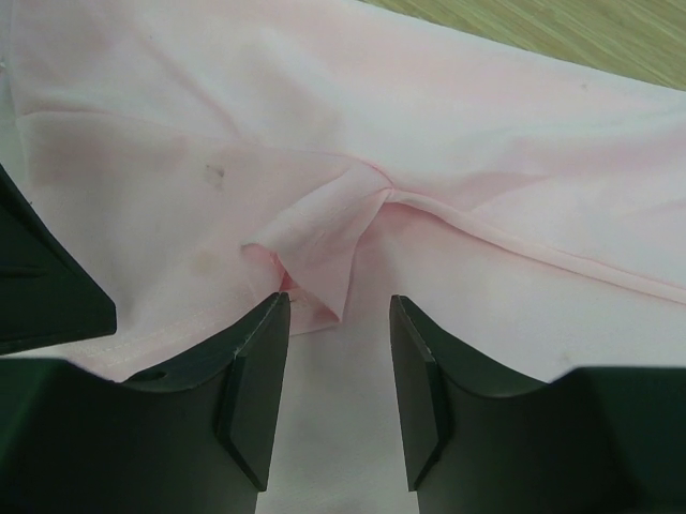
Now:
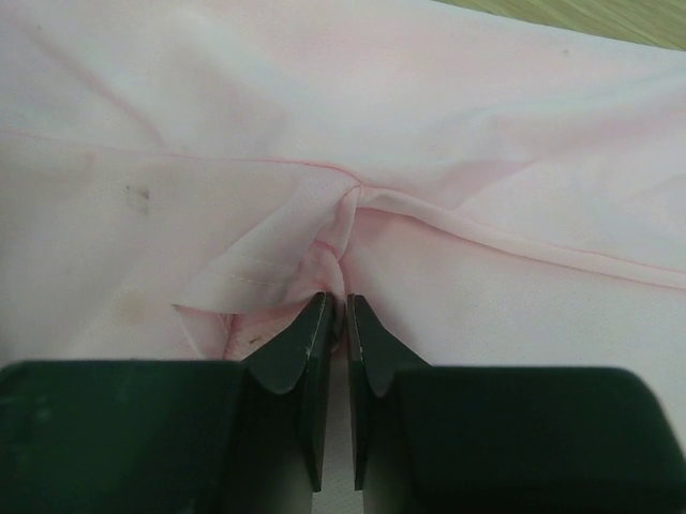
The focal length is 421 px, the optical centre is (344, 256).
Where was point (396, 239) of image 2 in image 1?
[418, 230]
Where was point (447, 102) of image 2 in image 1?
[474, 120]
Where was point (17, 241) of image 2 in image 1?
[121, 200]
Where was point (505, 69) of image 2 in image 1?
[528, 96]
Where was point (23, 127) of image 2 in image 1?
[132, 113]
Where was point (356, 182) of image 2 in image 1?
[390, 180]
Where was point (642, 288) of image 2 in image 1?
[626, 293]
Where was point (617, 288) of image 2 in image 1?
[604, 291]
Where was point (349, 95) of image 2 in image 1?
[392, 108]
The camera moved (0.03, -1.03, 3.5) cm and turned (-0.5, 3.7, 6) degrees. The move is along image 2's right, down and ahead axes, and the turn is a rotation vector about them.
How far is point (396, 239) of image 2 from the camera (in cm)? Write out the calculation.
Same point in image 1: (418, 230)
Lens distortion: small
With the camera's turn undone = (418, 230) rotated by (0.5, -3.7, -6) degrees = (387, 220)
Disparity in y = 220 - 239 = -19 px
Pixels from centre = 220 - 256 = -36 px
Depth = (focal length · move down - pixels from centre · move ahead) / disparity = (421 · (-1.03) - (-36) · 3.5) / (-19) = (-433.63 - (-126)) / (-19) = -307.63 / (-19) = 16.2 cm
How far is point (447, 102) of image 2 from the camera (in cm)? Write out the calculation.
Same point in image 1: (474, 120)
Lens distortion: small
With the camera's turn undone = (474, 120) rotated by (0.5, -3.7, -6) degrees = (430, 107)
Disparity in x = 430 - 447 = -17 px
Pixels from centre = 430 - 344 = 86 px
Depth = (focal length · move right - pixels from centre · move ahead) / disparity = (421 · 0.03 - 86 · 3.5) / (-17) = (12.63 - 301) / (-17) = -288.37 / (-17) = 17.0 cm
